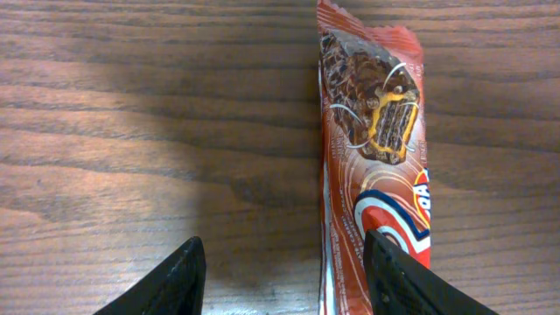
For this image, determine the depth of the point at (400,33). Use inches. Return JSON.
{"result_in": 4.6}

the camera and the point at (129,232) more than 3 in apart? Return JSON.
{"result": true}

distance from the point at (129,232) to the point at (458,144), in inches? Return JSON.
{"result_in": 5.9}

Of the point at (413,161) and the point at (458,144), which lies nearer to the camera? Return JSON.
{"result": "point at (413,161)"}

